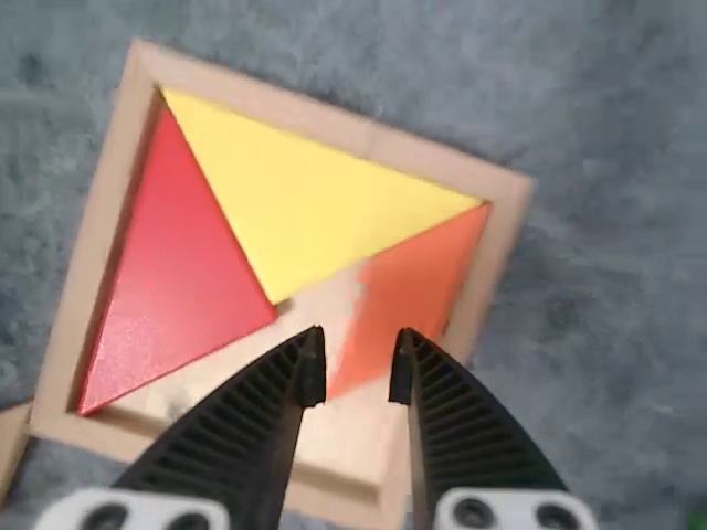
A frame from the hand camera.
[request] Along the viewing direction, how far away is pixel 260,446, in centimetres?
[reply] 9.2cm
[request] Find the distance between pixel 471,82 and the camera. [centimetres]
[reply] 15.9cm
[request] 30cm: is pixel 605,438 farther than that from the camera?
[reply] no
[request] Tell me the distance from the camera to pixel 355,246. [centimetres]
[reply] 15.6cm
[request] How far does the camera sit from pixel 286,44, in centimetres?
[reply] 15.7cm
[request] Please estimate how far pixel 260,446 lies from pixel 621,170. [centimetres]
[reply] 14.1cm
[request] Looking at this photo, what's the depth of the tray seen at 108,211, in centimetres?
[reply] 15.6cm
